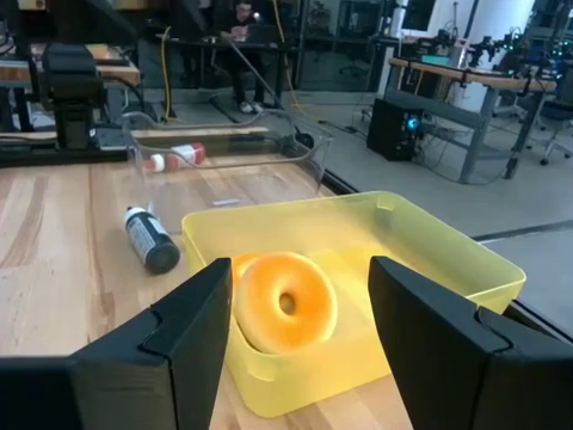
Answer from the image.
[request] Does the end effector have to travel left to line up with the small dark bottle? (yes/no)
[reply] Yes
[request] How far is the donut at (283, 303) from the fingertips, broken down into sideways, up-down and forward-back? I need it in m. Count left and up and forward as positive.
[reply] (0.003, -0.117, 0.162)
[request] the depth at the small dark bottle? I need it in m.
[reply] 0.381
